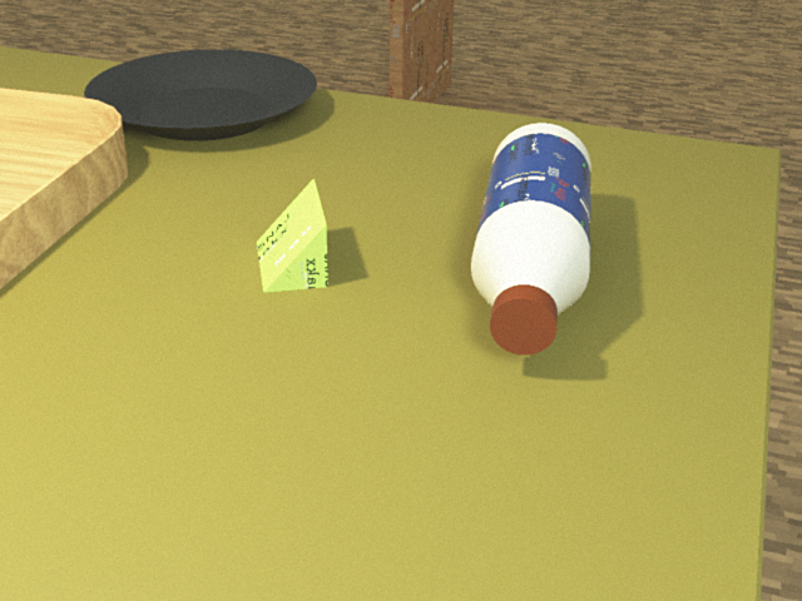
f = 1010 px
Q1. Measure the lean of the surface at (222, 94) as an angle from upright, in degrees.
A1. 90 degrees

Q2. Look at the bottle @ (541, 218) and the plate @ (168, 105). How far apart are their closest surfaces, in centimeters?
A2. 17 cm

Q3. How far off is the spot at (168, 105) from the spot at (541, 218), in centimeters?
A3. 37 cm

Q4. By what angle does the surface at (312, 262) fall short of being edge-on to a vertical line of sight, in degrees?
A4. 0 degrees

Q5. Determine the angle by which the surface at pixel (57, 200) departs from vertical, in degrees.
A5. 0 degrees

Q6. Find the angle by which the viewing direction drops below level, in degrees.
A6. 32 degrees

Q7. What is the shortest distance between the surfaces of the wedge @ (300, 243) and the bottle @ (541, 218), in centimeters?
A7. 8 cm

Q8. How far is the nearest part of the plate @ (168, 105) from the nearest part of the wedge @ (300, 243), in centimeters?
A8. 13 cm

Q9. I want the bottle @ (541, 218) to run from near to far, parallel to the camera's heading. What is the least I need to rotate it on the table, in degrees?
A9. 9 degrees

